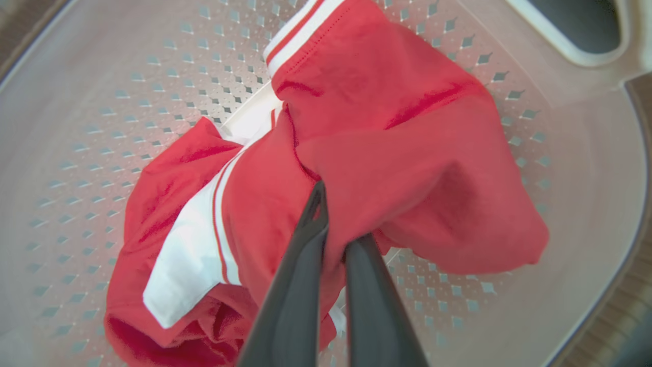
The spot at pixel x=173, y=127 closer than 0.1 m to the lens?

no

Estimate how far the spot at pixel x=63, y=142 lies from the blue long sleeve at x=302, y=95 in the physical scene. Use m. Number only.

not in the image

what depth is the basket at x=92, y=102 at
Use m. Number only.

0.110

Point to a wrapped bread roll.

not in view

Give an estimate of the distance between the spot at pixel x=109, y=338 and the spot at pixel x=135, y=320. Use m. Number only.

0.021

